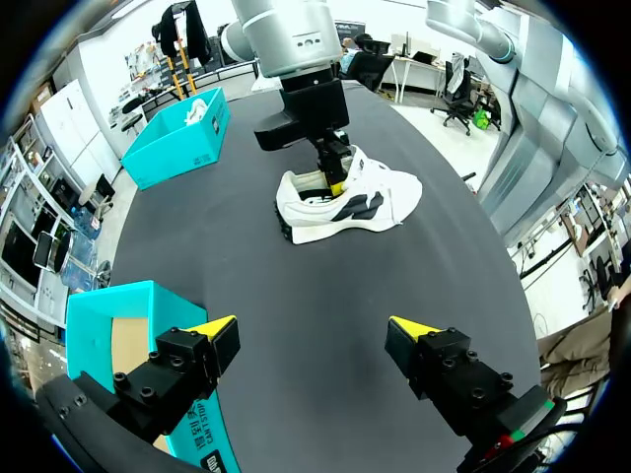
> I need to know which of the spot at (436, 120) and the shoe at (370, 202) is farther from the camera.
The more distant is the spot at (436, 120).
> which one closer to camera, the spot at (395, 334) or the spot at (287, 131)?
The spot at (395, 334) is closest.
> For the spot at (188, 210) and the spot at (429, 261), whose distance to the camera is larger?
The farther one is the spot at (188, 210).
